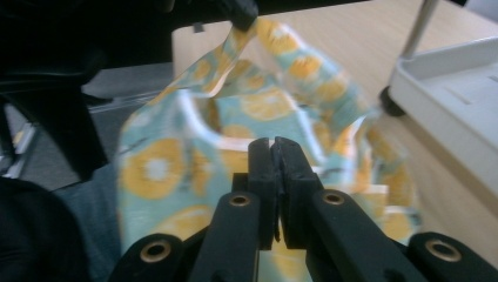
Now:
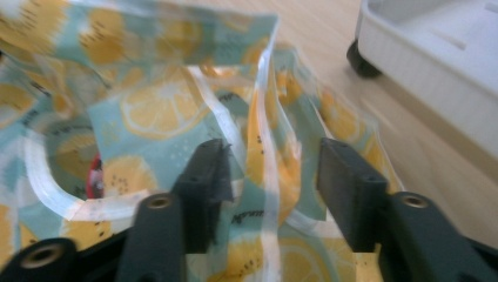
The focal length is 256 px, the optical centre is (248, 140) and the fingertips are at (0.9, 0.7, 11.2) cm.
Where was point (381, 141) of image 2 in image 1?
[407, 168]
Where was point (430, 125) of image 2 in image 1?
[438, 157]
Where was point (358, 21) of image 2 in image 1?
[392, 73]
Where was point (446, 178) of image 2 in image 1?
[447, 196]
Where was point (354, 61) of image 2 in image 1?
[385, 102]
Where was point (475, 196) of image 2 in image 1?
[466, 211]
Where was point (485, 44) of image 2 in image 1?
[485, 103]
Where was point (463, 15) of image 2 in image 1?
[471, 81]
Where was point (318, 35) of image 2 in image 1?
[357, 78]
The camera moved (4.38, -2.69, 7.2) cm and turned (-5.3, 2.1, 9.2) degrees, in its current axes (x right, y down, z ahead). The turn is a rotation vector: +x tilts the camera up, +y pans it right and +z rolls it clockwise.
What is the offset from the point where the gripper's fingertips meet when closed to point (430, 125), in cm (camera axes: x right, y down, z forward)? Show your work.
Match in image 1: (438, 157)
Lens distortion: small
With the camera's turn undone = (438, 157) rotated by (5.3, -2.1, -9.2) degrees = (423, 104)
Disparity in y = 104 - 125 = -21 px
Pixels from centre = 104 - 140 = -36 px
Depth = (focal length * move down - pixels from centre * move ahead) / disparity = (256 * (-2.69) - (-36) * 7.2) / (-21) = (-688.64 - (-259.2)) / (-21) = -429.44 / (-21) = 20.4 cm
Right of the camera ≈ 14.6 cm
Down from the camera ≈ -1.3 cm
Offset = (right, down, depth) - fingertips = (14.6, -1.3, 20.4) - (0.9, 0.7, 11.2) = (13.7, -2.0, 9.2) cm
Between the fingers? no
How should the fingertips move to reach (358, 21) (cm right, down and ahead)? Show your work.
Match in image 1: (392, 73)
Lens distortion: small
With the camera's turn undone = (392, 73) rotated by (5.3, -2.1, -9.2) degrees = (370, 27)
Disparity in x = 370 - 358 = 12 px
Pixels from centre = 370 - 248 = 122 px
Depth = (focal length * move right - pixels from centre * move ahead) / disparity = (256 * 4.38 - 122 * 7.2) / 12 = (1121.28 - 878.4) / 12 = 242.88 / 12 = 20.2 cm
Right of the camera ≈ 8.8 cm
Down from the camera ≈ -9.5 cm
Offset = (right, down, depth) - fingertips = (8.8, -9.5, 20.2) - (0.9, 0.7, 11.2) = (7.9, -10.2, 9.0) cm
Between the fingers? no
